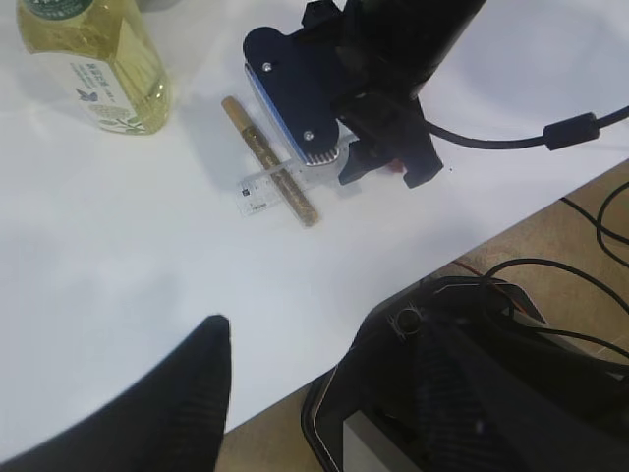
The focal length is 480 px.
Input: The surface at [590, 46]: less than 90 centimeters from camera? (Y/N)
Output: Y
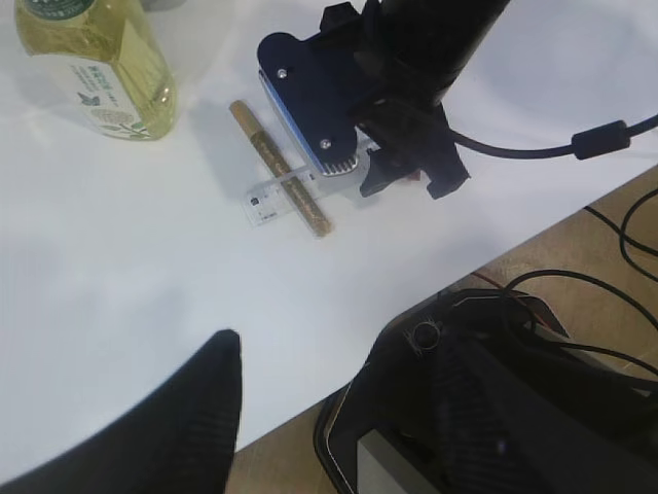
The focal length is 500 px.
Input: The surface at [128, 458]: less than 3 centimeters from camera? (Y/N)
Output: N
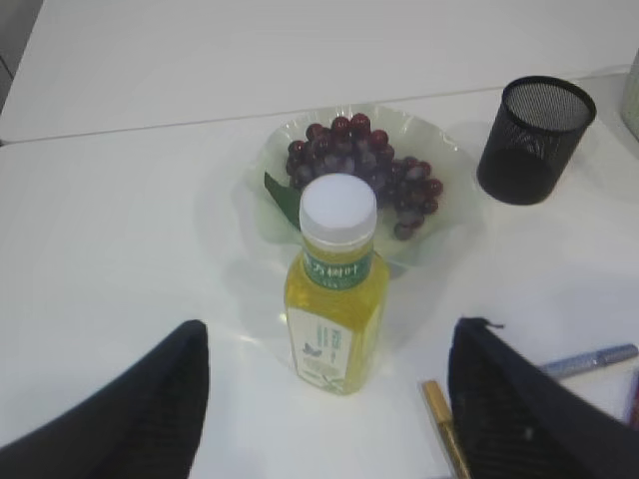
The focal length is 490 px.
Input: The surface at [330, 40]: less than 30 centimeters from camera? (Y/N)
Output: N
